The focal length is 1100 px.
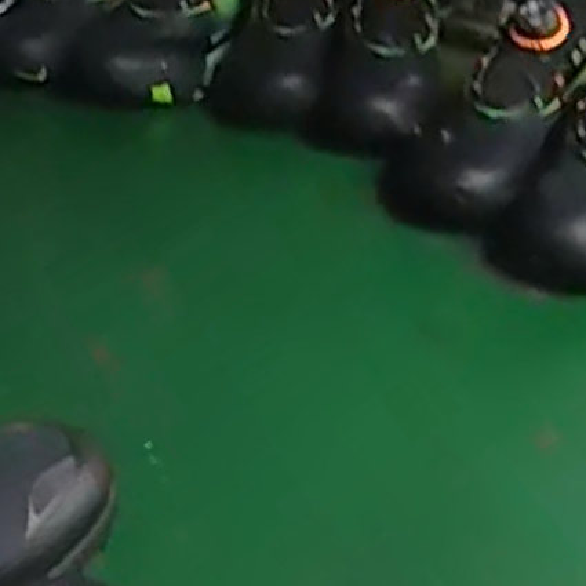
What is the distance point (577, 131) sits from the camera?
796 mm

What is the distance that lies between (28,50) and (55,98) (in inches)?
1.90

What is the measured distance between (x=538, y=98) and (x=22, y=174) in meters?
0.48

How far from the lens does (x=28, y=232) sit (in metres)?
1.01

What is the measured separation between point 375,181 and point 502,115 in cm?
11.1

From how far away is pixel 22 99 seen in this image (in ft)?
3.17

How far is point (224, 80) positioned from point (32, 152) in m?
0.19

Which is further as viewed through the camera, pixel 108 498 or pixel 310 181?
pixel 310 181

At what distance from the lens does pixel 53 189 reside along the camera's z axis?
0.98 meters

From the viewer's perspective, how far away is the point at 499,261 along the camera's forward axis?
0.77 metres

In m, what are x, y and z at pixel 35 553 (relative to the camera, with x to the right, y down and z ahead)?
(-0.094, 0.095, 0.397)

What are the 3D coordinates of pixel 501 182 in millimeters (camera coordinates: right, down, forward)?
(141, -76, 784)

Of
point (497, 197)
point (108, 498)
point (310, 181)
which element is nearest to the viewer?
point (108, 498)

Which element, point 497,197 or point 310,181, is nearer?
point 497,197

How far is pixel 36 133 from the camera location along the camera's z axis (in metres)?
0.98

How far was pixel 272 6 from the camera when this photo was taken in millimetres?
971

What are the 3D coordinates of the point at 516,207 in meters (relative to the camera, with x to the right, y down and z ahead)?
(0.148, -0.058, 0.769)

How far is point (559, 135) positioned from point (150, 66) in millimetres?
344

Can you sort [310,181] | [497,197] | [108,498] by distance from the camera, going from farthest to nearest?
[310,181], [497,197], [108,498]

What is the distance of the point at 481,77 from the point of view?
0.85 meters

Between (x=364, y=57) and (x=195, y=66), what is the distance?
0.476 feet

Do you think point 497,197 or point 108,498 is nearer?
point 108,498

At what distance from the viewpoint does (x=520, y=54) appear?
2.803 feet
